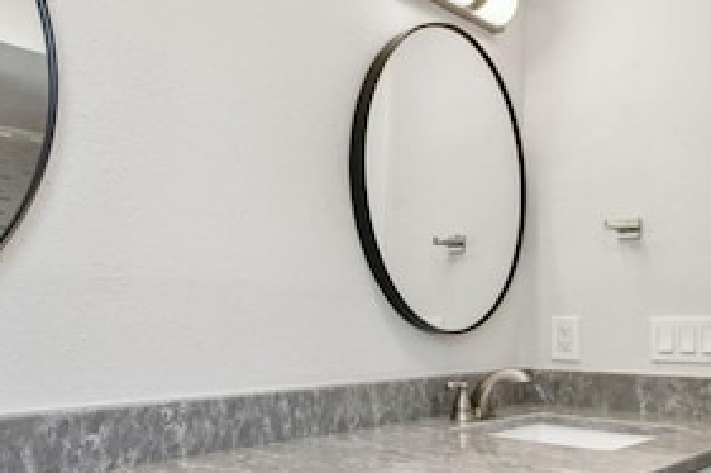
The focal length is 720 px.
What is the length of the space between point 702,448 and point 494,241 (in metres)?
0.79

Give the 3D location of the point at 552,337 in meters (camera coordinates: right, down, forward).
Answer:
(0.54, 0.30, 2.22)

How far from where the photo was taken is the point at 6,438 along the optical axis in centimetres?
90

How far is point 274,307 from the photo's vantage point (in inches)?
55.4

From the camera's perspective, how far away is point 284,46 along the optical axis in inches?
59.7

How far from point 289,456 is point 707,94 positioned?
147cm

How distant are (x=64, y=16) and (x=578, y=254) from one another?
1.59m

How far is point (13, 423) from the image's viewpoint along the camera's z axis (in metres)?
0.92

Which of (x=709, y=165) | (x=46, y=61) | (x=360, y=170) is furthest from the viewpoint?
(x=709, y=165)

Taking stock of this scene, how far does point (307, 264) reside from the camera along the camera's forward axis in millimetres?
1507

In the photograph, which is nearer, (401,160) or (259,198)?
(259,198)

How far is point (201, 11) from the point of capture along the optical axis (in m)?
1.33

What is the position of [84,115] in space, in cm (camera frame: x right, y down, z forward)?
(-43, -19, 110)

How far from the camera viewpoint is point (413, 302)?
177cm

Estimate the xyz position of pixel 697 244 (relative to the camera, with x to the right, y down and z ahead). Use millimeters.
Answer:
(816, 41, 2058)

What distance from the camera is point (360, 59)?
1729 mm

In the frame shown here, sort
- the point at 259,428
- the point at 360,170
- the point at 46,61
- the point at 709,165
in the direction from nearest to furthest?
the point at 46,61 < the point at 259,428 < the point at 360,170 < the point at 709,165

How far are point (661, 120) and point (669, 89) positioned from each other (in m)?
0.08

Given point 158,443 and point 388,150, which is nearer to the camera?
point 158,443

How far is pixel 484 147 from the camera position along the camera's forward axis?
2.13 m

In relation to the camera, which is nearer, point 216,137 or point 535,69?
point 216,137

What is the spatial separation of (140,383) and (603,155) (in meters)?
1.55

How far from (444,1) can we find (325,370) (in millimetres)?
1005
